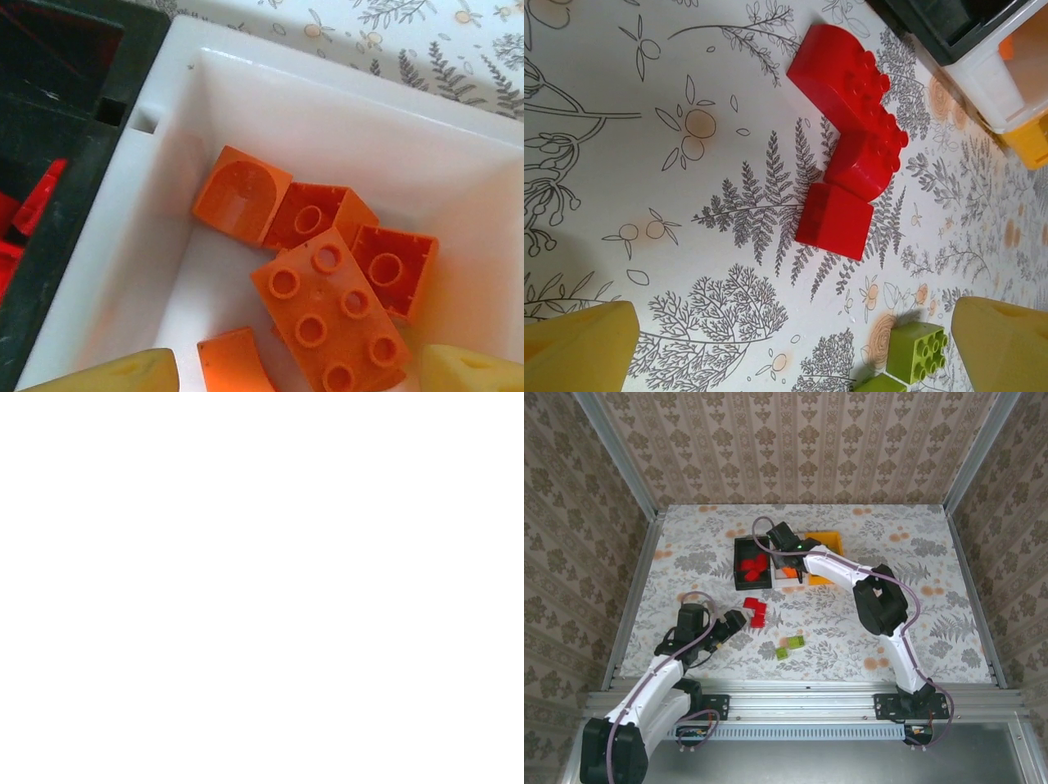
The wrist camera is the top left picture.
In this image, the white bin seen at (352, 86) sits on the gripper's right.
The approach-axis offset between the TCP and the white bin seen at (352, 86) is 5 centimeters.
